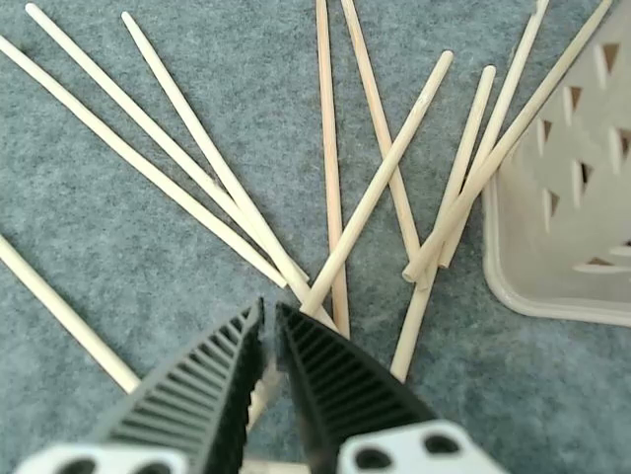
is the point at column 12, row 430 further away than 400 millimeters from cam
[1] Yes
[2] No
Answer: 2
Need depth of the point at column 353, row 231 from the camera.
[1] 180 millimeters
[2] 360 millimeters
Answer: 1
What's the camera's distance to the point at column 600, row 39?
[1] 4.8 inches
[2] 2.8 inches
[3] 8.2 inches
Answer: 1
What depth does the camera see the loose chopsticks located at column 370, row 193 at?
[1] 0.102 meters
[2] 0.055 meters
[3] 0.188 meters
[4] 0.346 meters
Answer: 3
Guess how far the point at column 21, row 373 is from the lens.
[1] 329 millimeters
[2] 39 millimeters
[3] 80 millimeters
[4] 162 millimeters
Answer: 4
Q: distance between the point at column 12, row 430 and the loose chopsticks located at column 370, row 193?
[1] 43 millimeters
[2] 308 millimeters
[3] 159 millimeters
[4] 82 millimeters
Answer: 3
